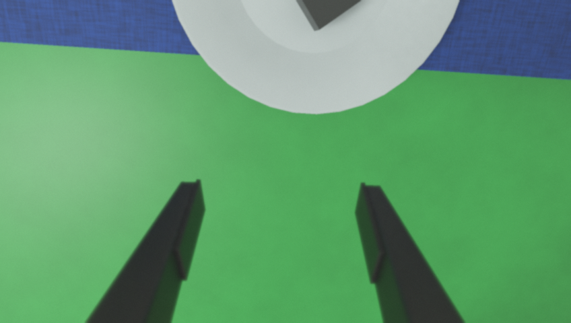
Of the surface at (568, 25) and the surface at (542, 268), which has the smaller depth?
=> surface at (568, 25)
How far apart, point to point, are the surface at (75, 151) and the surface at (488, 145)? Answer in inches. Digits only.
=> 14.5
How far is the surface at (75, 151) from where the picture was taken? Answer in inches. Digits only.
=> 11.7
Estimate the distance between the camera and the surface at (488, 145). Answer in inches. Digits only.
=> 12.4
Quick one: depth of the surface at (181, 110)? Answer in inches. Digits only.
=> 11.5
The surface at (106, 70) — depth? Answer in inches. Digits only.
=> 10.9
